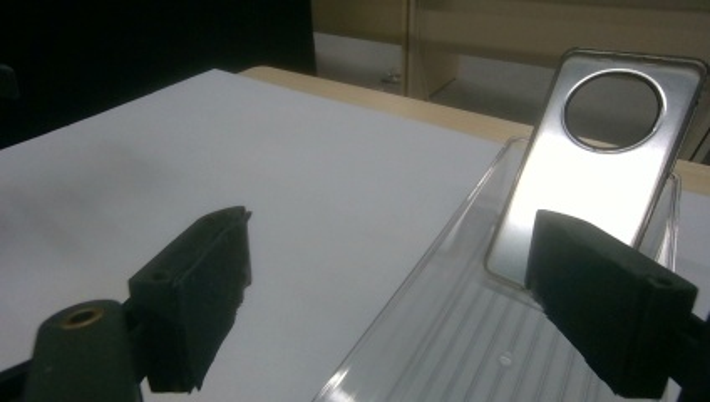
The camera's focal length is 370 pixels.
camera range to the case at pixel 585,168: 9in.
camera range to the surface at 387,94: 22in.
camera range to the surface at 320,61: 104in.
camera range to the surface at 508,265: 10in.
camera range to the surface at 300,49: 58in.
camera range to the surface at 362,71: 95in.
